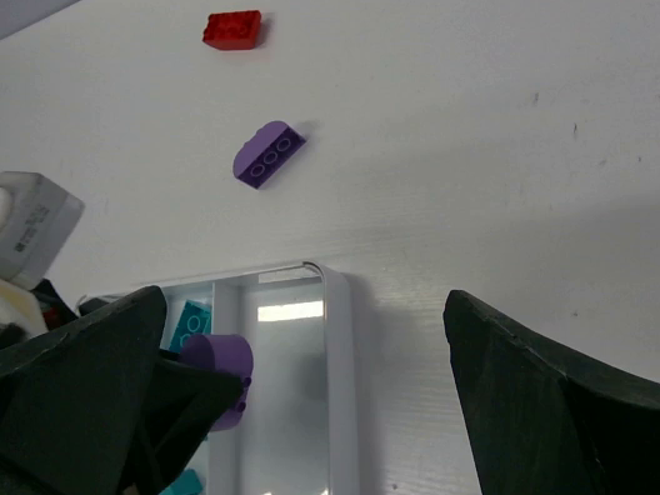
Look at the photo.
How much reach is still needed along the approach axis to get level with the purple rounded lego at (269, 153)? Estimated 24.2 cm.
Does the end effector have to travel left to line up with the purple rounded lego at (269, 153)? Yes
